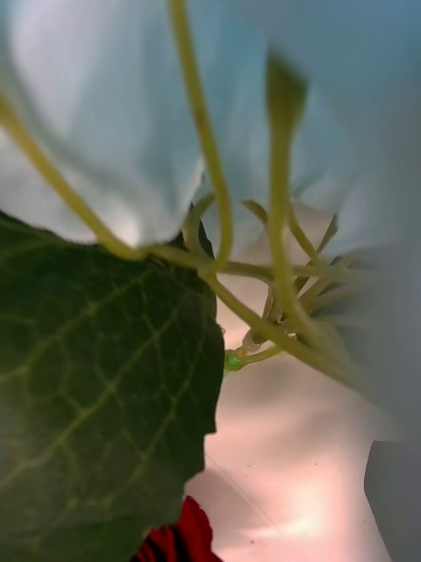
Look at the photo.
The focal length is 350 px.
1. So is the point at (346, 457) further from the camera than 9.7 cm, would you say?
Yes
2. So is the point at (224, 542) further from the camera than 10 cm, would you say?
Yes
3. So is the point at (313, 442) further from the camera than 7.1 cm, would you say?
Yes
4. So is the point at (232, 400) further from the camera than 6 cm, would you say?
Yes
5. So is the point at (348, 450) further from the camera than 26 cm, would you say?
No
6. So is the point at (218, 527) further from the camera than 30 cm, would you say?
No
